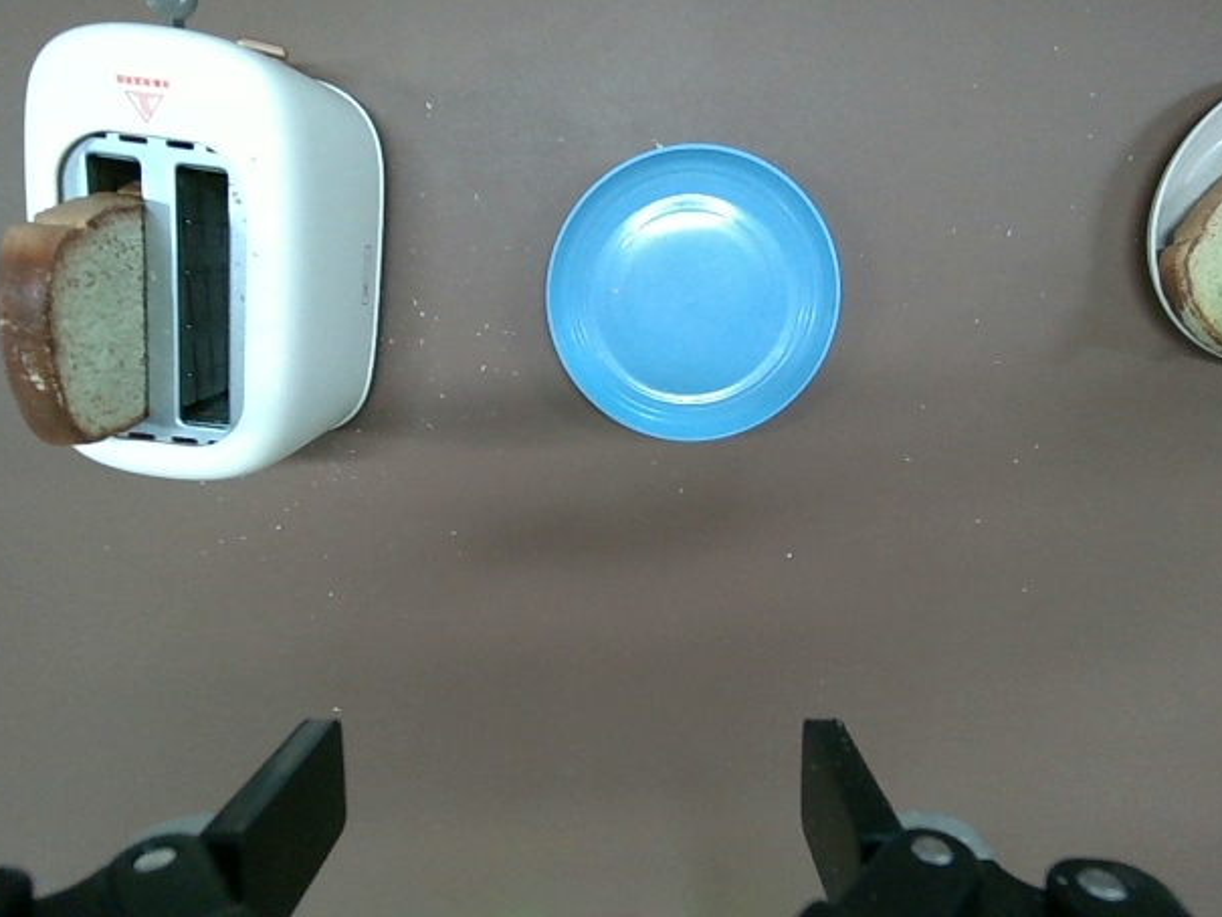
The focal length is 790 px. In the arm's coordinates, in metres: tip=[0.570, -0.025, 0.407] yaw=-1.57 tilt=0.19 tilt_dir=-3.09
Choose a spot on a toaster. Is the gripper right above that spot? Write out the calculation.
Toaster: pixel (275, 251)
Going straight down, the gripper lands at: (603, 372)
Offset right in the image ≈ -0.157 m
Offset up in the image ≈ 0.092 m
Image right, in the arm's axes = (cos(yaw), sin(yaw)) = (cos(-1.57), sin(-1.57)) = (0.001, -1.000)
Image up, in the arm's axes = (-sin(yaw), cos(yaw)) = (1.000, 0.001)
Move = offset right · image right + offset up · image up = -0.157 · (0.001, -1.000) + 0.092 · (1.000, 0.001) = (0.092, 0.157) m
New position = tip + move = (0.570, -0.025) + (0.092, 0.157) = (0.662, 0.132) m
Distance to move = √(0.092² + 0.157²) = 0.182 m
Lined up (within 0.02 m)? 0.182 ≥ 0.02, so no
